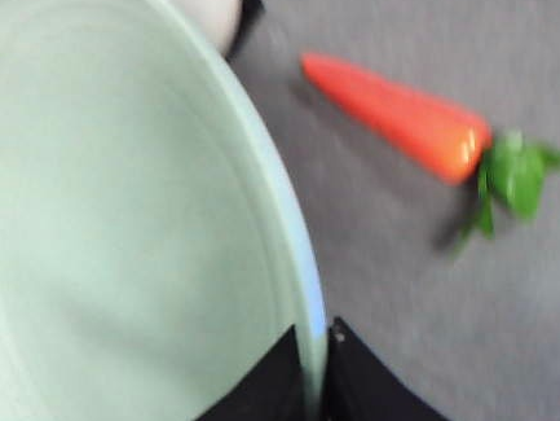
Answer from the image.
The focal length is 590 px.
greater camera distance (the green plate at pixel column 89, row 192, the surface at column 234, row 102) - the green plate at pixel column 89, row 192
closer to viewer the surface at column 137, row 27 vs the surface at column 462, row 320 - the surface at column 137, row 27
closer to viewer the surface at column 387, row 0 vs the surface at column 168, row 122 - the surface at column 168, row 122
